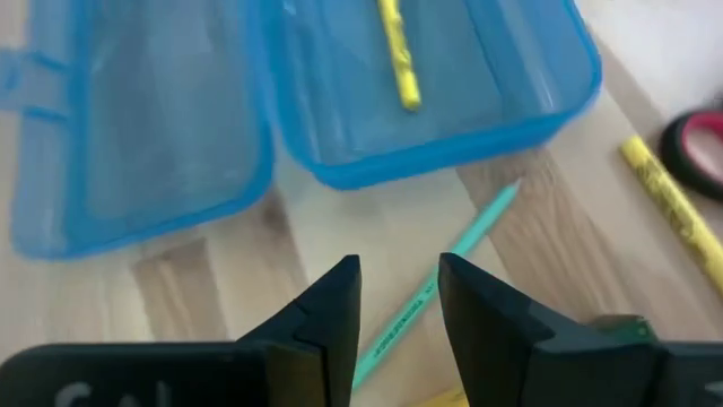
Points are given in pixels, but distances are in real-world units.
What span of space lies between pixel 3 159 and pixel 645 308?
0.355m

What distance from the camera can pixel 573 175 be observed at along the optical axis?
18.0 cm

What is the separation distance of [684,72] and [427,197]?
0.150m

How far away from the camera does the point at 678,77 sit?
0.189 meters

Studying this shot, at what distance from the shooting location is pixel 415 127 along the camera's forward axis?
0.195 meters

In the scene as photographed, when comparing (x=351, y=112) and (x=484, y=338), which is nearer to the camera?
(x=484, y=338)

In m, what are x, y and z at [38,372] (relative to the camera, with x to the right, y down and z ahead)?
(-0.032, 0.016, 0.036)

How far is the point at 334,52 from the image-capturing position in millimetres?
213

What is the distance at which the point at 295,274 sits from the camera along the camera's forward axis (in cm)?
18.1

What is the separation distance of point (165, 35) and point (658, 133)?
287 millimetres

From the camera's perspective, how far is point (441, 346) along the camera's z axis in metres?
0.165

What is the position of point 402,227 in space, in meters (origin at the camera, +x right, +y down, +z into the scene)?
(0.019, 0.010, 0.181)

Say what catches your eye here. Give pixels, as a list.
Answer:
- green pencil [435, 288]

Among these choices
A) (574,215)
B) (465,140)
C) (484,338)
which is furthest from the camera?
(574,215)

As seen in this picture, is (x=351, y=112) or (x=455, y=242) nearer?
(x=455, y=242)

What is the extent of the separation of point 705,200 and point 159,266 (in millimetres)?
269

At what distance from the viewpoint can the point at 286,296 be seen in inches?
7.02

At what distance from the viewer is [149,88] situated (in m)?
0.220
